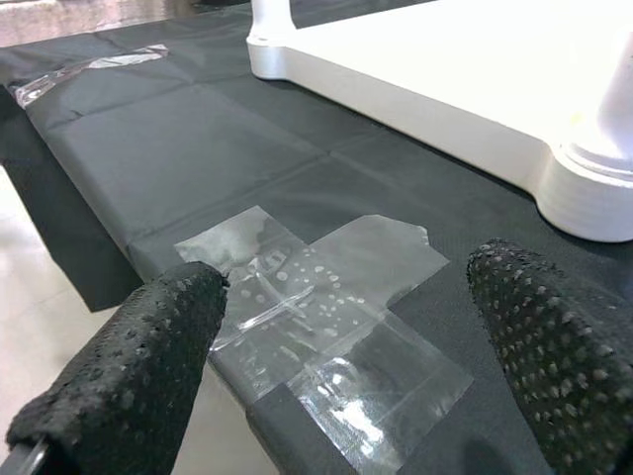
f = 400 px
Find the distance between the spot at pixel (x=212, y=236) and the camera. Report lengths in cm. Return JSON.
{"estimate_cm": 19.6}
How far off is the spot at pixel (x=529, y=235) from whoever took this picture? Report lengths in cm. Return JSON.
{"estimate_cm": 19.2}
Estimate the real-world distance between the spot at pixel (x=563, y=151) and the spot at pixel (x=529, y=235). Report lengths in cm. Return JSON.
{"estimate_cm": 4.6}
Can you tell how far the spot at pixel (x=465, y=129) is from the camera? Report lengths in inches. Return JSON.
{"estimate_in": 9.8}
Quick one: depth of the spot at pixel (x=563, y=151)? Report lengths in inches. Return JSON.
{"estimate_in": 7.8}
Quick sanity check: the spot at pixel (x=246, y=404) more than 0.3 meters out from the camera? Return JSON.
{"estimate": false}
